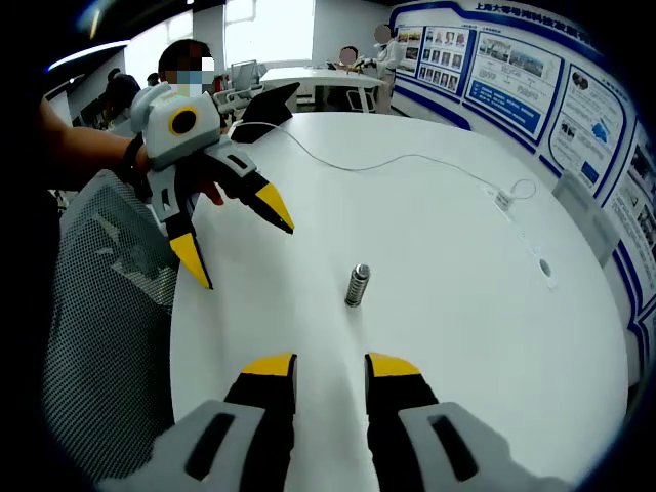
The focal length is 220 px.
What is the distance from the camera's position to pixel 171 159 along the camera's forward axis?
13.5 centimetres

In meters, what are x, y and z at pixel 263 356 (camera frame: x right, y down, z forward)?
(-0.063, 0.095, 0.176)

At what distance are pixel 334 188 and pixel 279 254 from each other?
5.89 inches

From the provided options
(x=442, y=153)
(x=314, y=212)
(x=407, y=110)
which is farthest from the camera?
(x=407, y=110)

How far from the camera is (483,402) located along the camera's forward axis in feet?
0.475

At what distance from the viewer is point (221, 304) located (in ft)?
0.665

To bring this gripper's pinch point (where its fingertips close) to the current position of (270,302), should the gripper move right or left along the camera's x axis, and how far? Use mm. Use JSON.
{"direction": "left", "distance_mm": 67}

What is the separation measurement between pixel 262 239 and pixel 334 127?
41.6 centimetres

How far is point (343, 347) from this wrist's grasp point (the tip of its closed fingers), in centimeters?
6.7

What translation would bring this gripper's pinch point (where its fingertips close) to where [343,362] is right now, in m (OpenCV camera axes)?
(0.007, 0.037, 0.053)

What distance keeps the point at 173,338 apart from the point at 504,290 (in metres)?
0.419

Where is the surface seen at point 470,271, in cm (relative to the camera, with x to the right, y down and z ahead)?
(18.8, 2.4, 25.0)

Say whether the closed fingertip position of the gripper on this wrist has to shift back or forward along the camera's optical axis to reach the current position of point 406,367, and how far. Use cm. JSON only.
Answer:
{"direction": "back", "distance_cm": 4.9}

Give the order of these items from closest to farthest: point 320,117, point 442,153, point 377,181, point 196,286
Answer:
point 196,286
point 377,181
point 442,153
point 320,117

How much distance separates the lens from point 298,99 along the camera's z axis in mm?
3345

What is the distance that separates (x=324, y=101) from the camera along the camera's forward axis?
2178 millimetres

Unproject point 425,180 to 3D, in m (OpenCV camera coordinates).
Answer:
(0.180, -0.139, 0.373)

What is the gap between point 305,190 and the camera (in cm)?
32.5

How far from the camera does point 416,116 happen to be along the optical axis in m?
2.797

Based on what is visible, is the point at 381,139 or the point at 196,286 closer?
the point at 196,286

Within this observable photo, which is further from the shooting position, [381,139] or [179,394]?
[381,139]

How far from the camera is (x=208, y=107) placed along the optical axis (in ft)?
0.413

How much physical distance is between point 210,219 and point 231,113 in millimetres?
2414

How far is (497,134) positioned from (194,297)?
8.861ft

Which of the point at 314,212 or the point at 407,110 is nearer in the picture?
the point at 314,212

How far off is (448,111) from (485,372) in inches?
124.04

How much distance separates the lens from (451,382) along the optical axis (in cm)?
16.3
